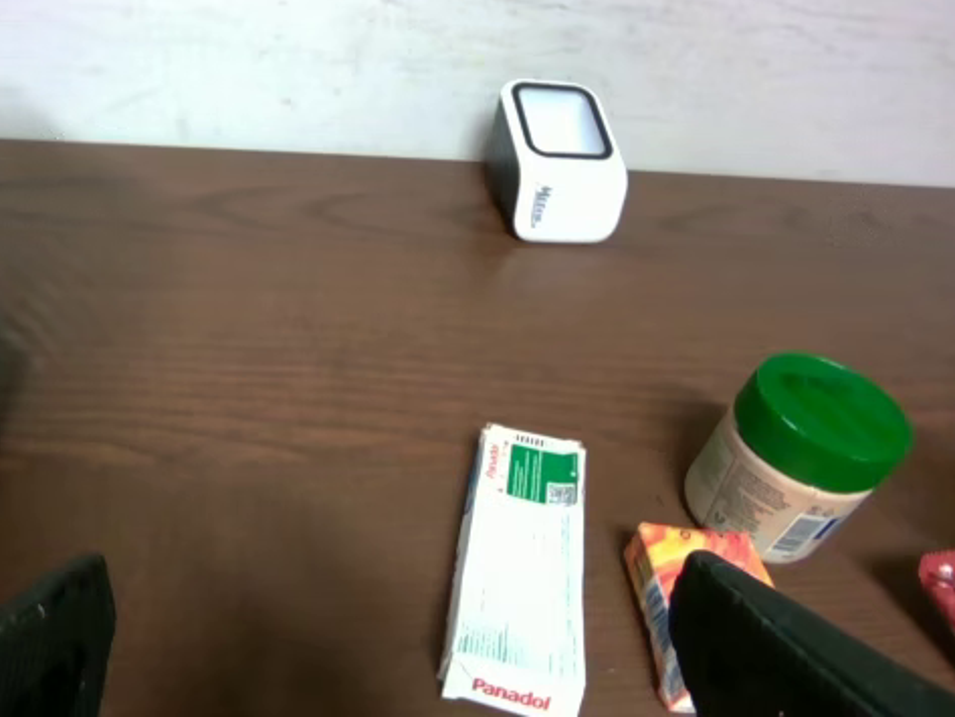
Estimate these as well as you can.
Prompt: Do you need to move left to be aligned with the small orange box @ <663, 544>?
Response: no

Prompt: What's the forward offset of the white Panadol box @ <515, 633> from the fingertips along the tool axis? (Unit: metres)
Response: 0.111

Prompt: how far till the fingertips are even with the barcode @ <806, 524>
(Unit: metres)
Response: 0.156

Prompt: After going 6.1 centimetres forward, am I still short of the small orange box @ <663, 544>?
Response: yes

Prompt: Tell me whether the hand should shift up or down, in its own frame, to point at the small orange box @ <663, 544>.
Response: down

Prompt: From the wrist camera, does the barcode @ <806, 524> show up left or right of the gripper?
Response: right

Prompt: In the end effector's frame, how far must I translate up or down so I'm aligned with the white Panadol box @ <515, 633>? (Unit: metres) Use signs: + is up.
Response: -0.138

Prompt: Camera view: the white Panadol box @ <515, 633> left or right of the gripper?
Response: right

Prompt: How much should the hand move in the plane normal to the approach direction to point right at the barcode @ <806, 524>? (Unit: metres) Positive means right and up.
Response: [0.184, -0.122]

